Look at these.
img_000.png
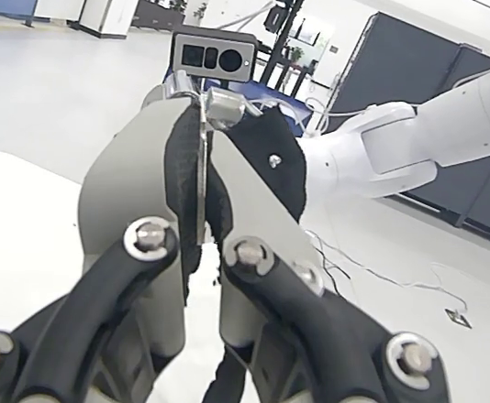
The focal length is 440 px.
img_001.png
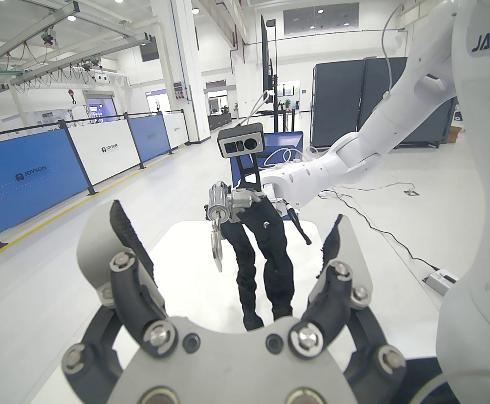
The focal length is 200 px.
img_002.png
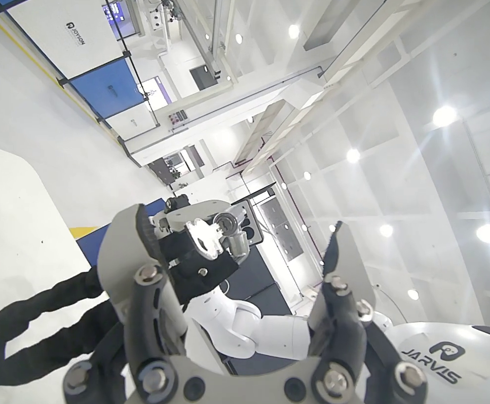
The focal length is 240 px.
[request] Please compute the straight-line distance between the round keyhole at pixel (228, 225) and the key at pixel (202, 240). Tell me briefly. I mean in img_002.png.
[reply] About 0.1 feet, straight-line.
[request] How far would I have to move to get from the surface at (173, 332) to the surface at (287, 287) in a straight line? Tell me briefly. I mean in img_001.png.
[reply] 0.6 feet or so.
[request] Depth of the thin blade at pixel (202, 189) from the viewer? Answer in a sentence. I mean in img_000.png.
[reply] The thin blade at pixel (202, 189) sits about 0.4 feet away.
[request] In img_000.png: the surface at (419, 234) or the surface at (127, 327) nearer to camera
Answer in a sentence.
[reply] That's the surface at (127, 327).
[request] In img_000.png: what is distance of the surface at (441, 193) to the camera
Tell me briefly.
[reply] 14.0 feet, roughly.
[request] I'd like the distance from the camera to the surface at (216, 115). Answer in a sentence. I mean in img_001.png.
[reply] It's about 21.6 feet away.
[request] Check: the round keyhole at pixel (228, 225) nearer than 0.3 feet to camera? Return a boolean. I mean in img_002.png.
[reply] False
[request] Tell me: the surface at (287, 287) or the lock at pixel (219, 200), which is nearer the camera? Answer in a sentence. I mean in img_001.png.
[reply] Pretty sure it's the lock at pixel (219, 200).
